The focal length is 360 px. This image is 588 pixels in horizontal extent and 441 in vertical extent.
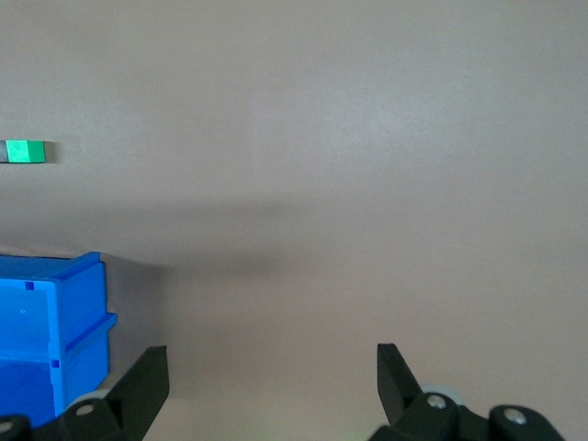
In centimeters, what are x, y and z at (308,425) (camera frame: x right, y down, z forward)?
(2.3, 38.4, 66.5)

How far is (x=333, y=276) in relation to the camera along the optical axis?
0.611 meters

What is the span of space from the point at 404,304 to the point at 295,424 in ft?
1.014

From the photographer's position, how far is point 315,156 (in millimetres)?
576

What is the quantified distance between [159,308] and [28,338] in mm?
260

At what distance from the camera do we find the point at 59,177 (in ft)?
1.999

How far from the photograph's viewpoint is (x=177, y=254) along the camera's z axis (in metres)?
0.621

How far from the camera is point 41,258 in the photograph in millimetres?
626

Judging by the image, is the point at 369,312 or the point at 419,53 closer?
the point at 419,53

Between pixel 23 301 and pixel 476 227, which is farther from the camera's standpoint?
pixel 23 301

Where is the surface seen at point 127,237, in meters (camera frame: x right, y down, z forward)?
(-0.297, 0.027, 0.621)

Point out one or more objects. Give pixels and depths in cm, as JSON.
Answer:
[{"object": "green cube", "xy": [25, 151], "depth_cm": 56.4}]

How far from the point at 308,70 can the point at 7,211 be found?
579 mm

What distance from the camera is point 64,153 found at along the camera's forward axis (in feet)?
1.971

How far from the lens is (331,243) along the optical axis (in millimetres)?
601

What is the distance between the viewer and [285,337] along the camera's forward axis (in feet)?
2.089

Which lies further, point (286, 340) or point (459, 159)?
point (286, 340)

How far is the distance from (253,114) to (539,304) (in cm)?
57.6
